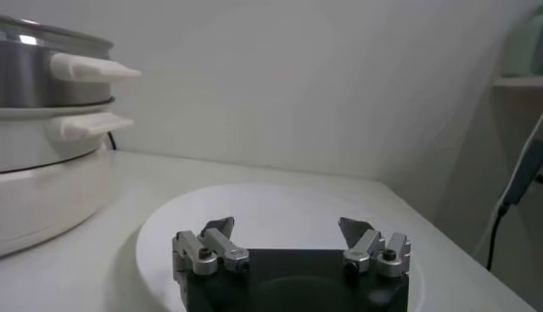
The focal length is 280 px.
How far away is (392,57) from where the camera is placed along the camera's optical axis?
23.76 inches

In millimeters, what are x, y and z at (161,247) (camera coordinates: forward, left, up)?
(289, 118, -94)

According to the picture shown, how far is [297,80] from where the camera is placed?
61.0 cm

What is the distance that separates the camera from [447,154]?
0.680 meters

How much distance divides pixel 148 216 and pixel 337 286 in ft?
1.078

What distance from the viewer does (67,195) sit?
1.000 ft

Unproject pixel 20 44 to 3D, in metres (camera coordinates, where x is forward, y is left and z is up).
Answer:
(0.235, 0.216, 0.096)

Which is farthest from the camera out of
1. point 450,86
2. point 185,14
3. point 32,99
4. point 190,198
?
point 450,86

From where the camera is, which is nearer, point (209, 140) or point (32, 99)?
point (32, 99)

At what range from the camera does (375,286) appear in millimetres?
134

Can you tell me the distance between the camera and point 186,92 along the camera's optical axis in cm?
60.8

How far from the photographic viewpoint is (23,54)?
237mm

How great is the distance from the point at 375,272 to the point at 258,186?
0.328 m

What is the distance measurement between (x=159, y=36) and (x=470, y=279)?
671mm

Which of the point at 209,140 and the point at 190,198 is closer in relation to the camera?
the point at 190,198

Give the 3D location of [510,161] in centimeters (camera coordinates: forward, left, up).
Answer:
(68.6, -58.7, -1.1)

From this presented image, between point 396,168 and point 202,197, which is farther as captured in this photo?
point 396,168

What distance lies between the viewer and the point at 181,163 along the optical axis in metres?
0.618

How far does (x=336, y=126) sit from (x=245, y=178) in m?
0.243

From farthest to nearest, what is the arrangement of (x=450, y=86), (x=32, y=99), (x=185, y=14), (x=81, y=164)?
1. (x=450, y=86)
2. (x=185, y=14)
3. (x=81, y=164)
4. (x=32, y=99)

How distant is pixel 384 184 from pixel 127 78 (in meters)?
0.608

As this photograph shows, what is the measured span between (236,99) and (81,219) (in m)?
0.378

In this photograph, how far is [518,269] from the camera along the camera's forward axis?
2.269 feet
